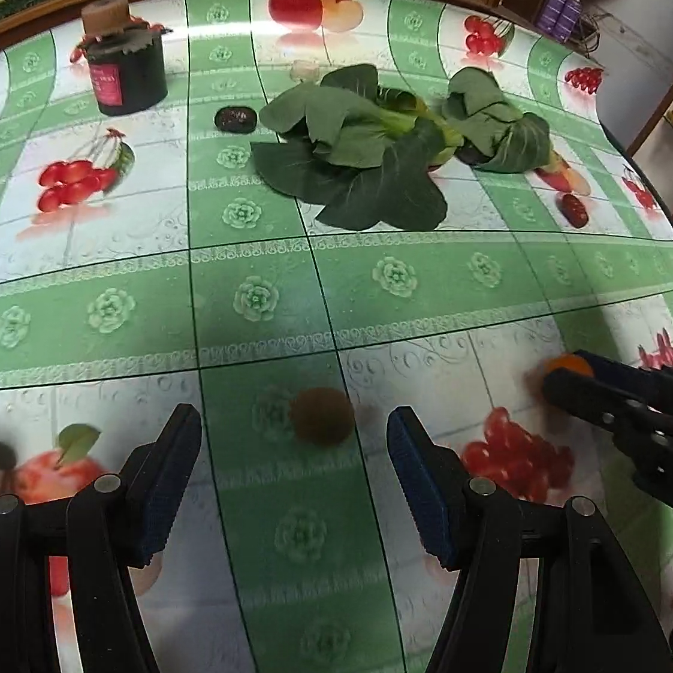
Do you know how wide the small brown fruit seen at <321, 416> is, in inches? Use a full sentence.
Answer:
The real-world width of the small brown fruit seen at <321, 416> is close to 1.1 inches.
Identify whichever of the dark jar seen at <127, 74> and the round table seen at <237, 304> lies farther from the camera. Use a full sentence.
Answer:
Checking the dark jar seen at <127, 74> against the round table seen at <237, 304>, the farther from the camera turns out to be the dark jar.
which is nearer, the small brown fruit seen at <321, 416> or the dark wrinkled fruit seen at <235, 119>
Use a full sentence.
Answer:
Between the small brown fruit seen at <321, 416> and the dark wrinkled fruit seen at <235, 119>, the lens is nearest to the small brown fruit.
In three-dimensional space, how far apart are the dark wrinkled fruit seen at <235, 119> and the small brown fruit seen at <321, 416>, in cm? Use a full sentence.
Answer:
As the crow flies, the dark wrinkled fruit seen at <235, 119> to the small brown fruit seen at <321, 416> is 18.4 centimetres.
